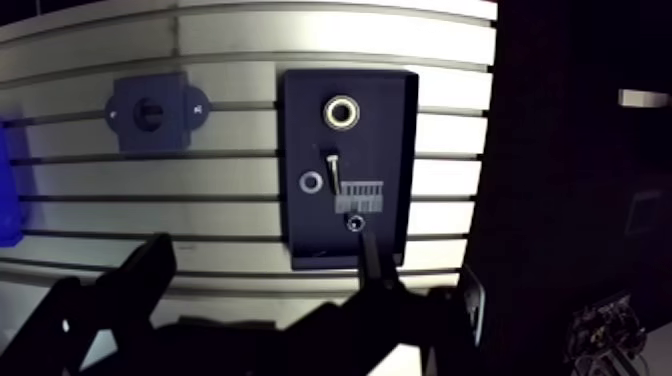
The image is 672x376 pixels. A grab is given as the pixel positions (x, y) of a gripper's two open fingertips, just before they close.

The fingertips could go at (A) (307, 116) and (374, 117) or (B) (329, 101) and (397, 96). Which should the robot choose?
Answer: A

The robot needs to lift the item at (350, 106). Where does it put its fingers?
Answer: [[317, 126], [365, 99]]

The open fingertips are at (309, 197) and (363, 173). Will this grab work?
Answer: Yes

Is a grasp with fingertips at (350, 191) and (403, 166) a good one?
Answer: No

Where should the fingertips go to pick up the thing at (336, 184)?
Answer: [[315, 174], [351, 171]]

